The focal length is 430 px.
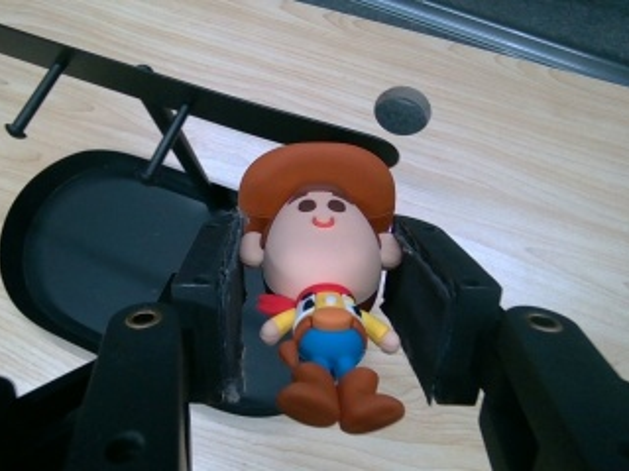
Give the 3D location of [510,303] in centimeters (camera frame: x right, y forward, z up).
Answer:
(15.0, 34.2, -5.2)

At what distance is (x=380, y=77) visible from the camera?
39.6 centimetres

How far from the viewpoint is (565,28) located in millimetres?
1116

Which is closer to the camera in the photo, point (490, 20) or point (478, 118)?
point (478, 118)

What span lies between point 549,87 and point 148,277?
0.39 metres

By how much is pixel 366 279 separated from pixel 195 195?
29.3 centimetres

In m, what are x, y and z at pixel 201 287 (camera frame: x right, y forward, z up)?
(-0.020, 0.073, -0.009)

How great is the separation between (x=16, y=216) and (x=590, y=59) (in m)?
1.26

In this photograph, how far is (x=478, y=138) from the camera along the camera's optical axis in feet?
1.25

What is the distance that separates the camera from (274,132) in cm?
18.1

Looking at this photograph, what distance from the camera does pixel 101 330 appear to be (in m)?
0.33

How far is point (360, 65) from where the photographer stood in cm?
39.9

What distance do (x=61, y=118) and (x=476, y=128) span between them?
0.38 meters

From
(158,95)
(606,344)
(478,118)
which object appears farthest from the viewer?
(478,118)

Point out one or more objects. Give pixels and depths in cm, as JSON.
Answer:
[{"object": "small round grey disc", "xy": [401, 110], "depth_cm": 39.1}]

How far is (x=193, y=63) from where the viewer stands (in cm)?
40.0

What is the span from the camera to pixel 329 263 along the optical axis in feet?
0.28

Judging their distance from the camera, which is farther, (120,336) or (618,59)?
(618,59)
